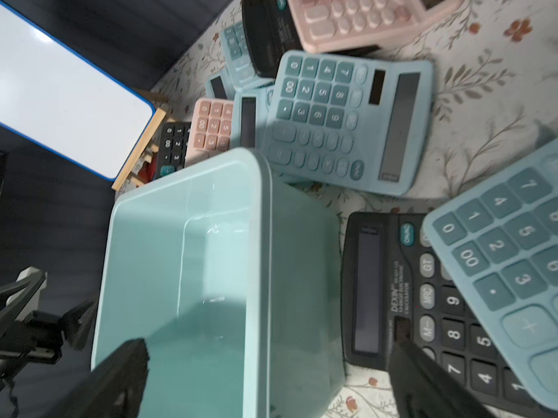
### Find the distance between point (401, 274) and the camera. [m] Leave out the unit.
0.231

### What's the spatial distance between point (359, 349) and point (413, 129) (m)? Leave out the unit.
0.185

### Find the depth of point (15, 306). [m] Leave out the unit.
0.356

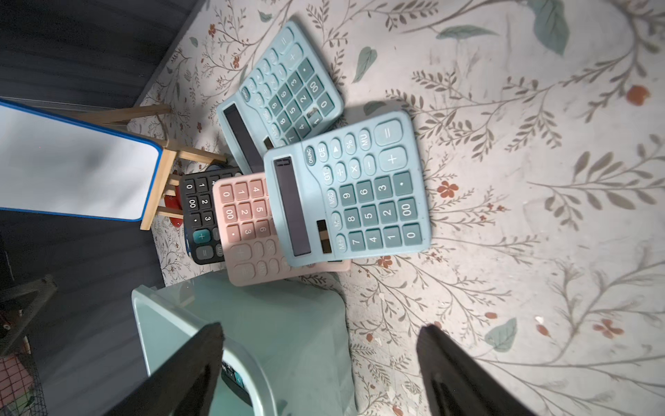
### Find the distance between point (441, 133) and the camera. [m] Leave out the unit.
0.198

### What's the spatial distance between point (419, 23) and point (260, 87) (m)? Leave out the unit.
0.184

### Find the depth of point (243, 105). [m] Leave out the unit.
0.303

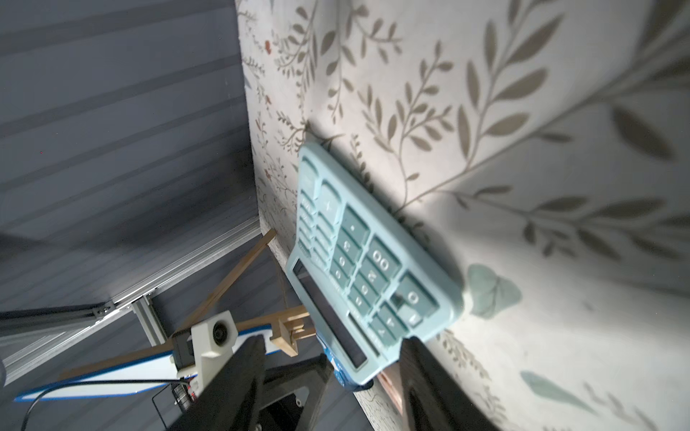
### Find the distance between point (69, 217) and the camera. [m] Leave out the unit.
0.290

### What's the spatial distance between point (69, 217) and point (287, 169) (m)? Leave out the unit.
0.285

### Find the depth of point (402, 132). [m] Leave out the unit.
0.089

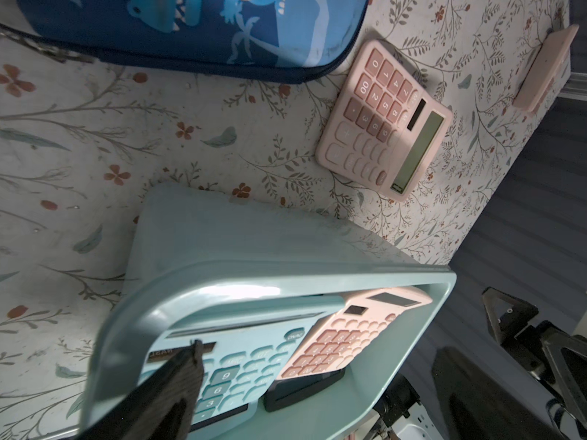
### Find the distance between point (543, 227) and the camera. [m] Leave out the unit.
0.567

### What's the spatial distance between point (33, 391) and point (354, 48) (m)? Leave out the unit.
0.402

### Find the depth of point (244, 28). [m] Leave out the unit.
0.150

